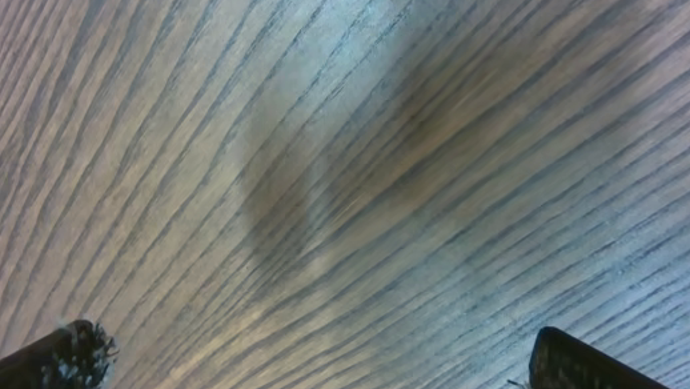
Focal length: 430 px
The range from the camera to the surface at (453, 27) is 0.131 metres.
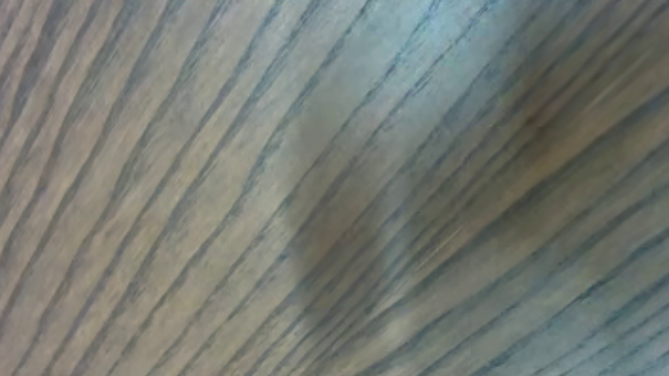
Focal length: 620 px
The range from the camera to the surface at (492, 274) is 0.150 metres.
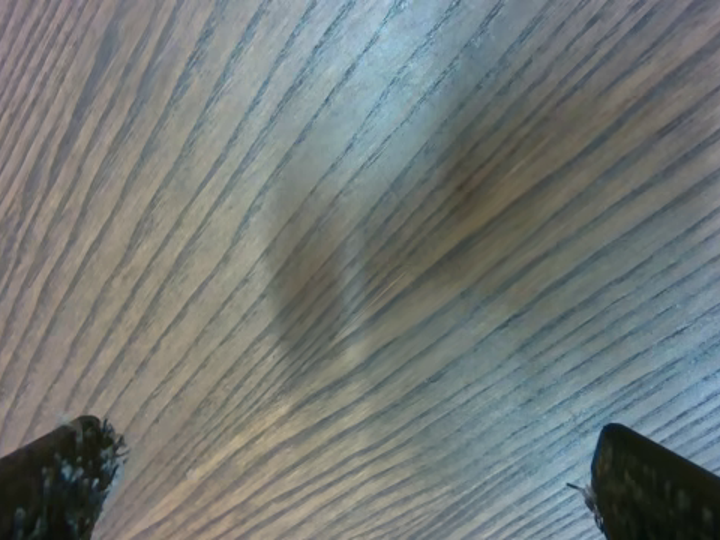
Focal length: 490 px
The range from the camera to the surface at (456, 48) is 0.129 metres.
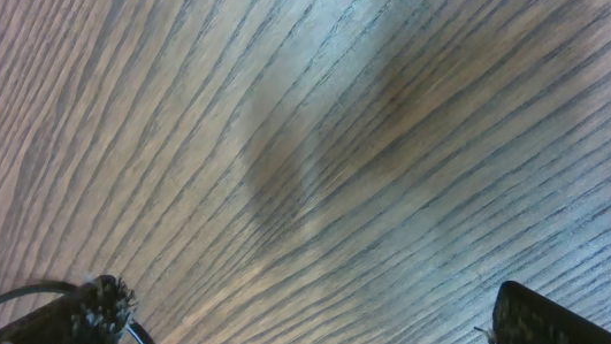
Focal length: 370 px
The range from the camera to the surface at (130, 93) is 0.168 metres.
